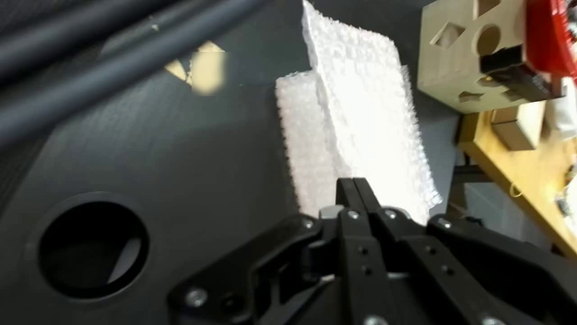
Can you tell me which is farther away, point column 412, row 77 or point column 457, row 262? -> point column 412, row 77
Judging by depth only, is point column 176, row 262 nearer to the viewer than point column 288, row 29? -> yes
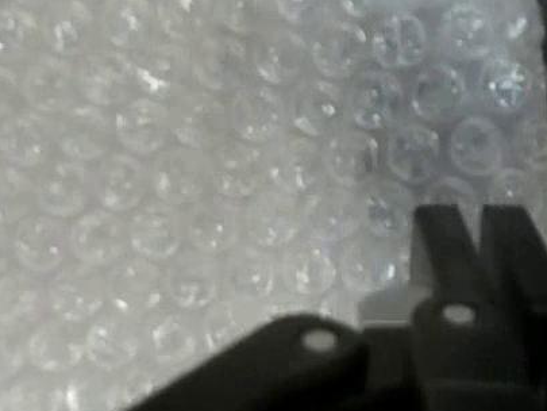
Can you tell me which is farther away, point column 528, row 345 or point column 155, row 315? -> point column 155, row 315
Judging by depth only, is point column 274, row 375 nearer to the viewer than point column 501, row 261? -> yes
